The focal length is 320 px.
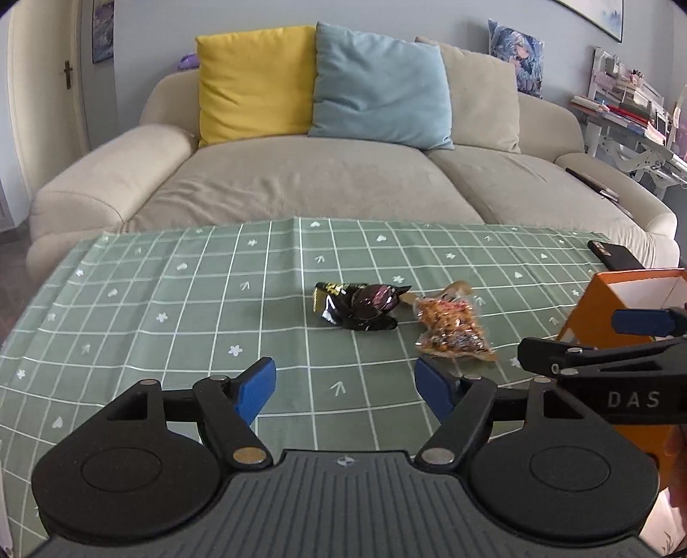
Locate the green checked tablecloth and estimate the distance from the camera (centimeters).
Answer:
(172,301), 34.3 centimeters

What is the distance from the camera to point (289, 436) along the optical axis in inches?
9.20

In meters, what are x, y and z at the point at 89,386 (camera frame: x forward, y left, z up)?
(0.236, 0.260, -0.100)

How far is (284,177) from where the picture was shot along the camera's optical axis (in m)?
0.626

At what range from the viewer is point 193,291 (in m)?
0.359

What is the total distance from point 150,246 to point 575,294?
66.2 cm

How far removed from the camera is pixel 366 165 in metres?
0.697

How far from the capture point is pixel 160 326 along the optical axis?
310mm

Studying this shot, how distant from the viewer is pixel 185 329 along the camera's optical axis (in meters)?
0.312

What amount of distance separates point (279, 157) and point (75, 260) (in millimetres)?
513

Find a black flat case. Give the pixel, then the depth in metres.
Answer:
(614,258), 0.479 metres

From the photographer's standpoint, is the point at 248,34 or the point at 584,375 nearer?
the point at 584,375

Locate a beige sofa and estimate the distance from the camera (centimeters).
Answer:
(322, 185), 60.8 centimeters

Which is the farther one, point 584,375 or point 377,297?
point 377,297

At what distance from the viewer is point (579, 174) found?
0.914m

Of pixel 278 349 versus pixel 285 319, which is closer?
pixel 278 349

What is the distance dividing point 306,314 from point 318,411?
0.386 ft

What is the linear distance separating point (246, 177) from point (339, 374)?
49.8 centimetres

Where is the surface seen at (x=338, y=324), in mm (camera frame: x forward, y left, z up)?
(330, 7, -38)

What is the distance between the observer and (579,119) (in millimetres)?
1205

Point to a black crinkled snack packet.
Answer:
(359, 306)
